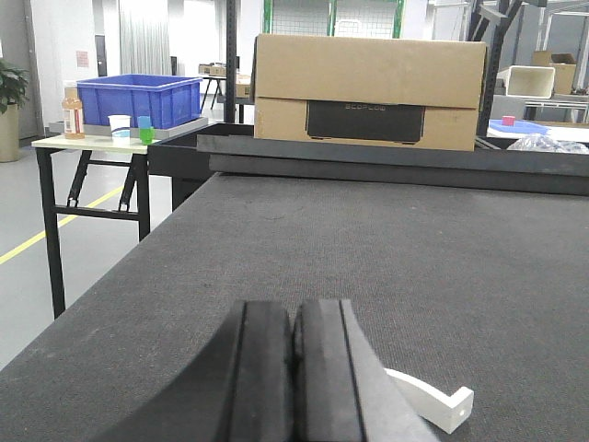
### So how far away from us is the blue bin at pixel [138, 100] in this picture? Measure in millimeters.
~1508 mm.

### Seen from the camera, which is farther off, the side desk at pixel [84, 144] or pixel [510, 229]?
The side desk at pixel [84, 144].

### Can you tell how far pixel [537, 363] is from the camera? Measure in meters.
~0.387 m.

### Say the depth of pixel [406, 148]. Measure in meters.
~0.915 m.

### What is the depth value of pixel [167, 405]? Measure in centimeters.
~7.4 cm.

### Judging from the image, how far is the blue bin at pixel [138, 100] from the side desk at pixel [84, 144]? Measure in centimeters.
~22.9 cm.

